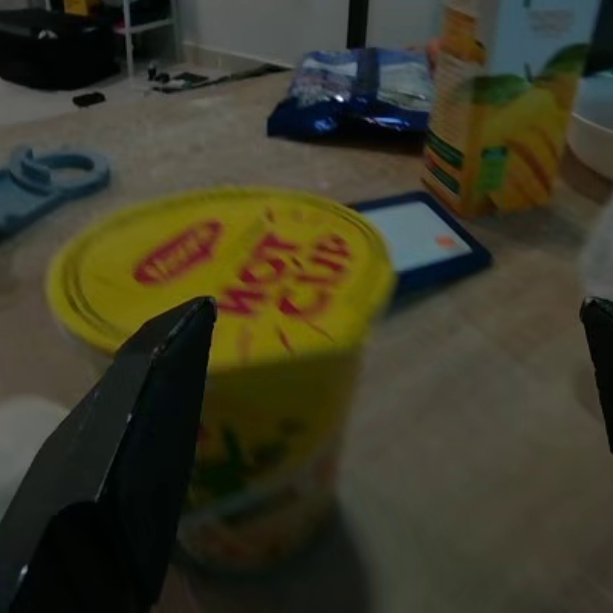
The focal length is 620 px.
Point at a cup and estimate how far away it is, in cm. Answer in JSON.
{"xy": [231, 385], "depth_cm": 14.3}
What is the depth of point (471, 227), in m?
0.41
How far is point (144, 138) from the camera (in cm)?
50.8
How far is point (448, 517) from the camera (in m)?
0.23
